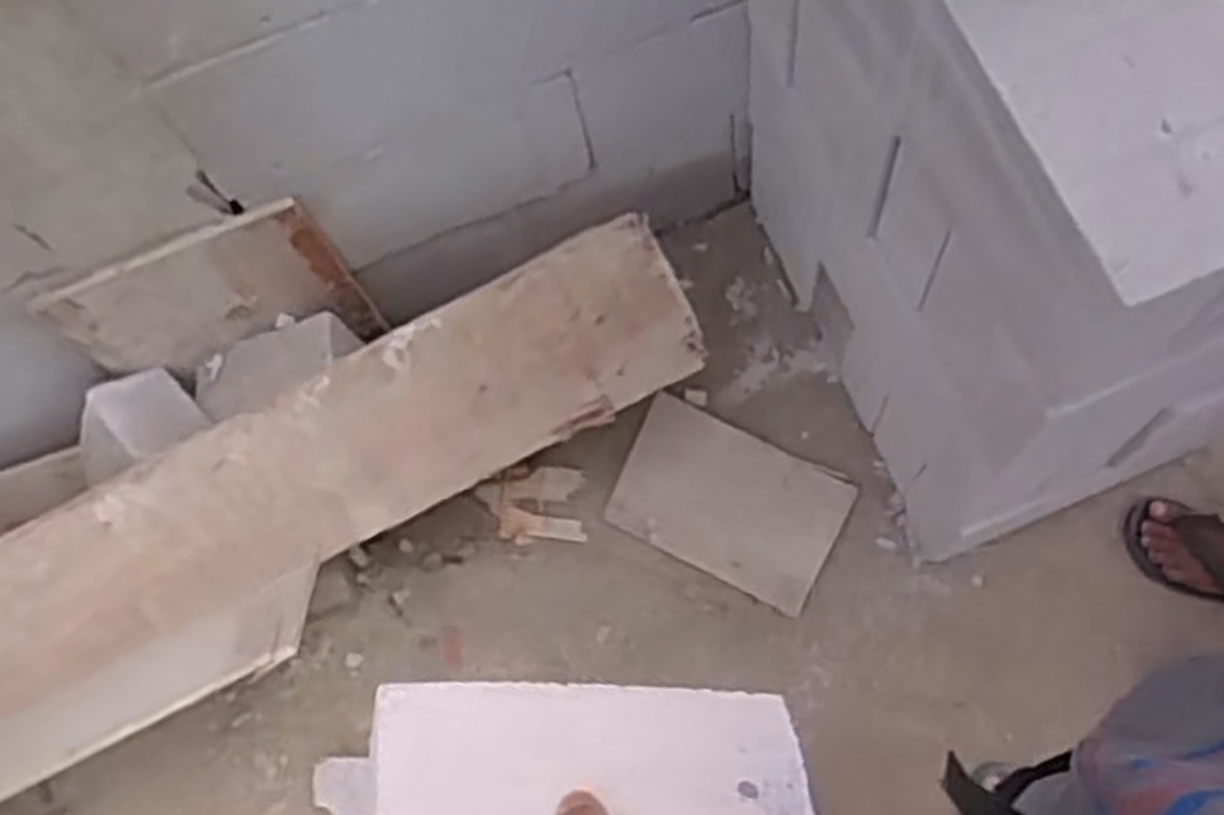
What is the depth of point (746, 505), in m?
1.591
